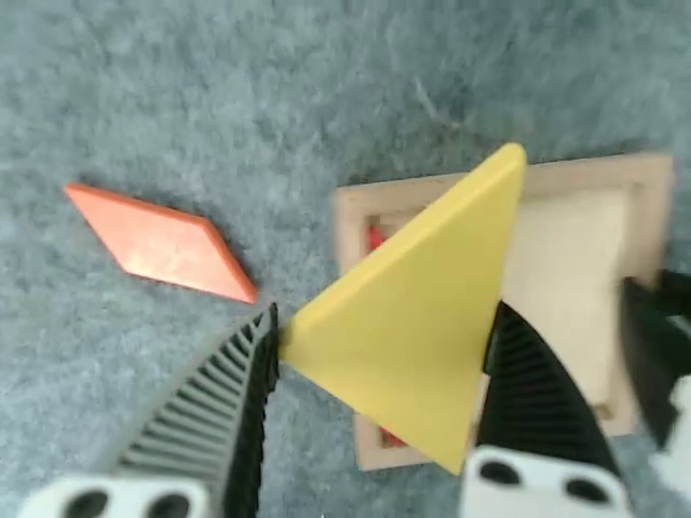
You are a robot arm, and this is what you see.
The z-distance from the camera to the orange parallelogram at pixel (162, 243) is 16.7 cm.
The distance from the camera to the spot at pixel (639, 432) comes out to 21.5 cm.
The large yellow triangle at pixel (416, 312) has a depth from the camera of 10.8 cm.
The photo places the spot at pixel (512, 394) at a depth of 9.2 cm.
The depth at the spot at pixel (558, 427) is 8.4 cm.
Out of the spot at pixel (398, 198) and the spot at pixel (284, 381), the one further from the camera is the spot at pixel (284, 381).
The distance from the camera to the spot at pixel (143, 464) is 7.8 cm.
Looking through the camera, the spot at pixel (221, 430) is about 8.5 cm away.
